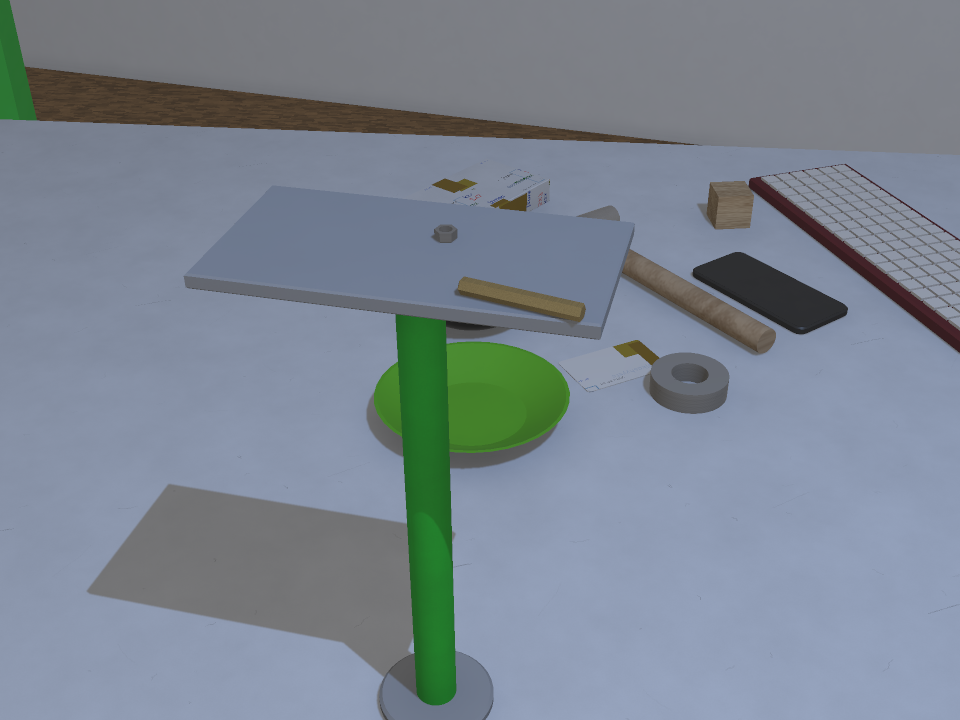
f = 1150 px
the nut @ (445, 233) or the phone @ (770, 292) farther away = phone
closer to viewer the surface at (111, 5) vs the surface at (951, 255) = surface at (951, 255)
the surface at (767, 341) depth value (inches) = 41.0
the surface at (595, 216) camera range (inches) = 48.6
sensor-to-surface at (648, 469) distance (inches) = 35.7
the surface at (818, 459) observed depth (inches) = 36.1
